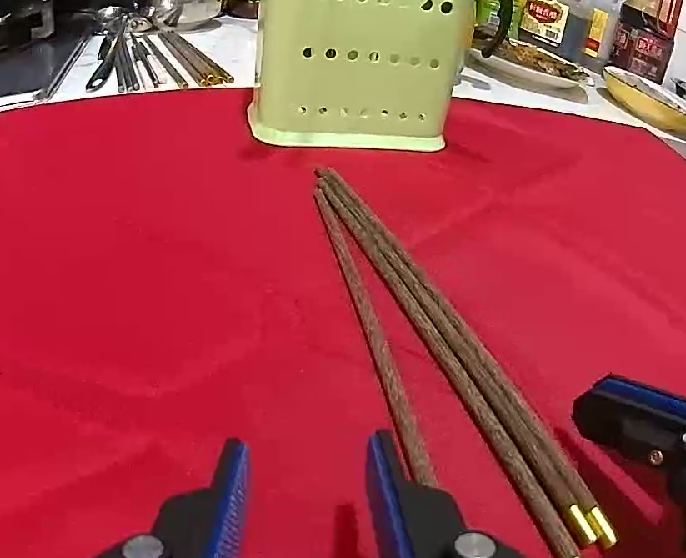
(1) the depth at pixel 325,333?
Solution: 0.206 m
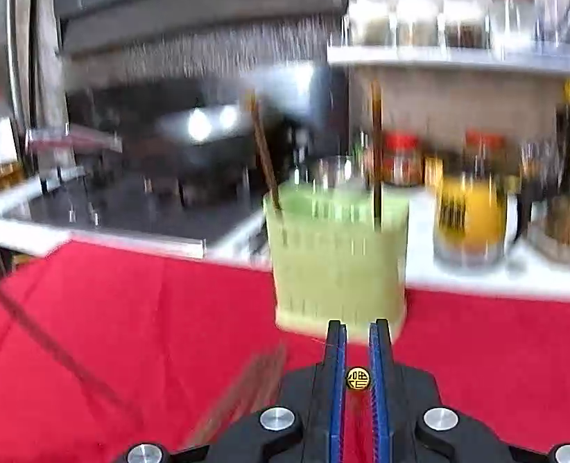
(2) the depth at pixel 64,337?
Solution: 0.473 m
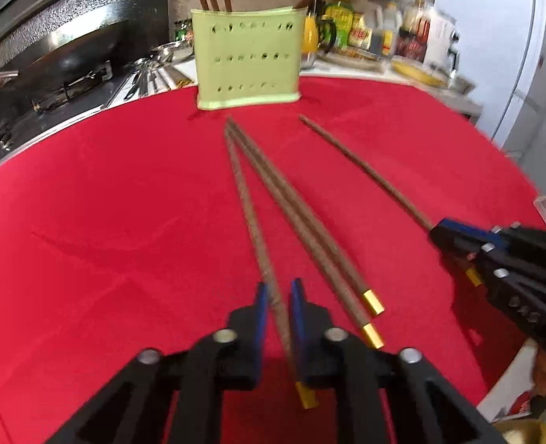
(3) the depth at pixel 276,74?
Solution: 0.271 m
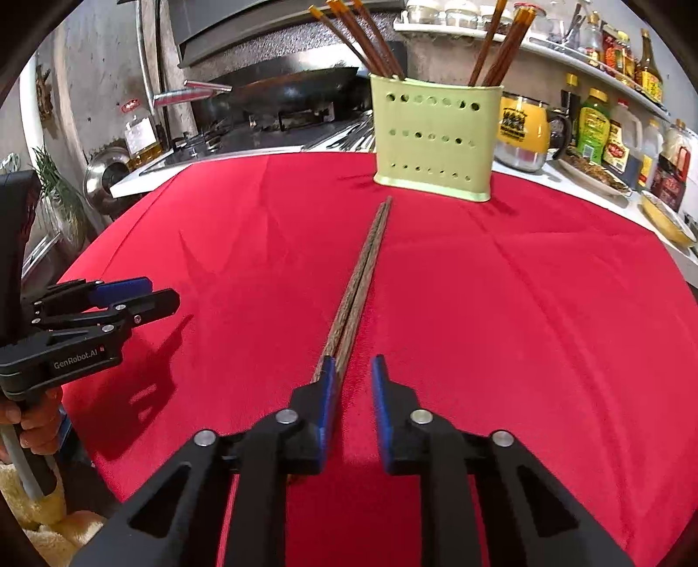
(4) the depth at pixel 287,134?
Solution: 0.525 m
